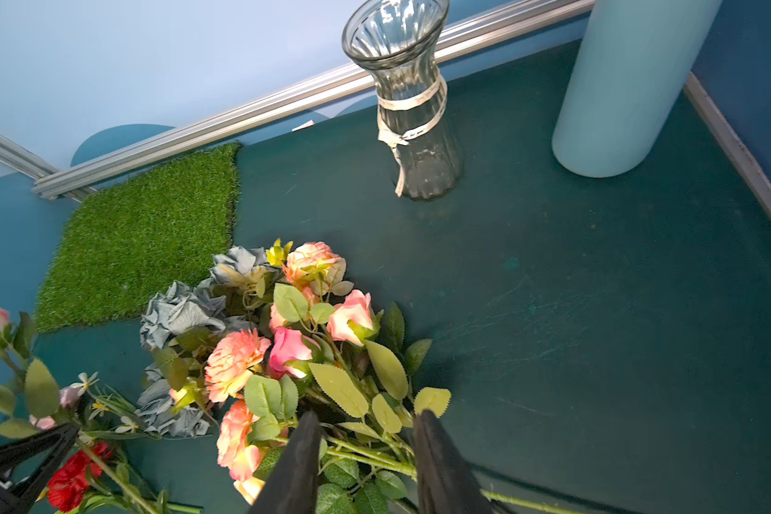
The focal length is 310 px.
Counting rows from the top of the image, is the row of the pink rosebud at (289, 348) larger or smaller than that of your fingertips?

The row number is smaller for the pink rosebud at (289, 348).

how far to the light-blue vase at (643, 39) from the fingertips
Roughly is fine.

The gap is 33 cm.

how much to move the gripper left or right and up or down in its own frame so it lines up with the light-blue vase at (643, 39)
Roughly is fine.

It's 21 cm right and 13 cm up.

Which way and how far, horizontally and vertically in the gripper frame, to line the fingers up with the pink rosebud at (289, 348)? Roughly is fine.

It's 8 cm left and 14 cm down.

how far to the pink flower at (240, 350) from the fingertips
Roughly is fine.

The gap is 27 cm.

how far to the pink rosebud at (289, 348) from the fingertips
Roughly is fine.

The gap is 26 cm.

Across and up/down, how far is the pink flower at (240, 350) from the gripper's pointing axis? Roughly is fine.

Go 13 cm left and 13 cm down.

